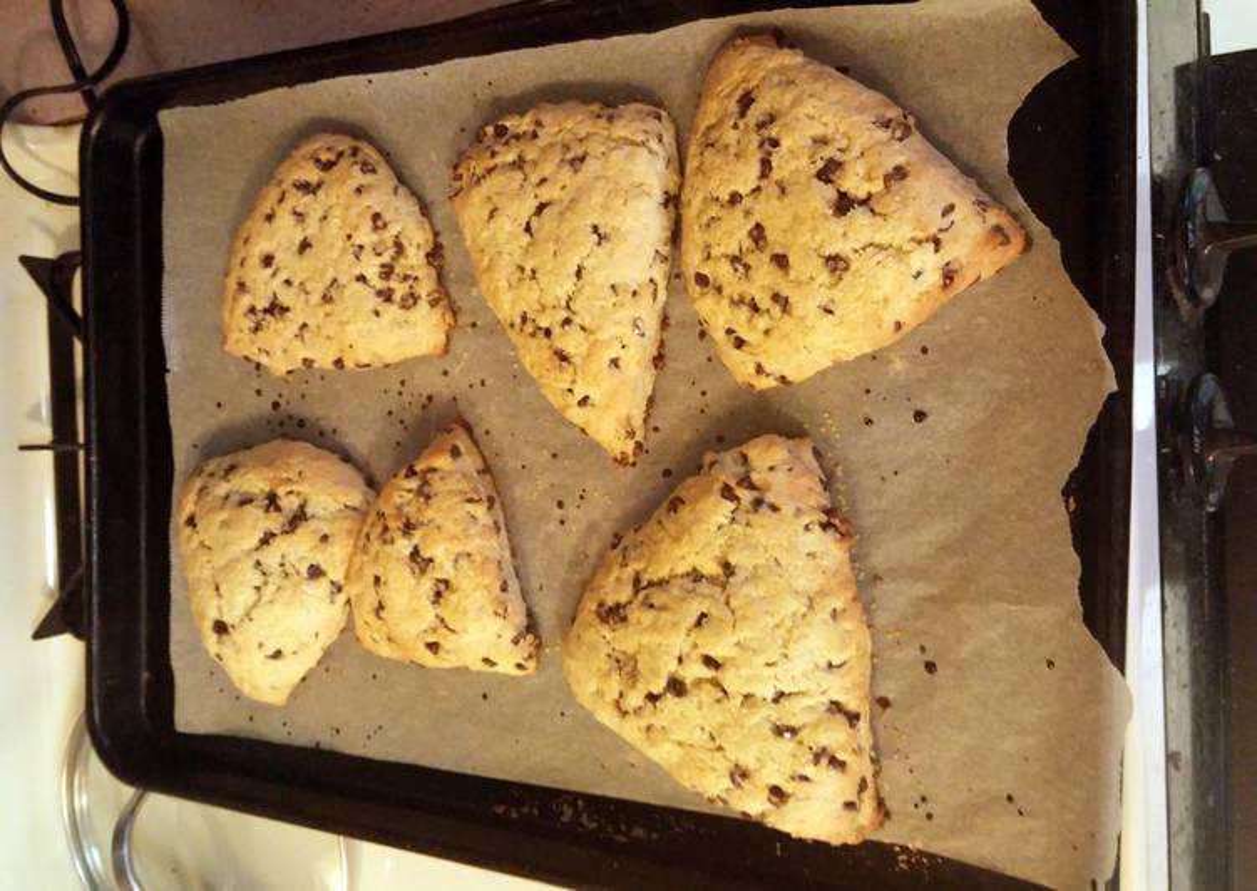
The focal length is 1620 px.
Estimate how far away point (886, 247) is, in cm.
55.2
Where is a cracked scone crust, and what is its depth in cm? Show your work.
Pixel: (738, 643)
Edges: (705, 459), (789, 831)
Size in pixels = √((789 - 705)² + (831 - 459)²) = 381 px
True size ≈ 13.5 cm
Depth = focal length × true size / size in pixels = 1620 × 13.5 / 381 = 57.4 cm
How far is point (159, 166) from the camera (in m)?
0.672
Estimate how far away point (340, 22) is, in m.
0.657
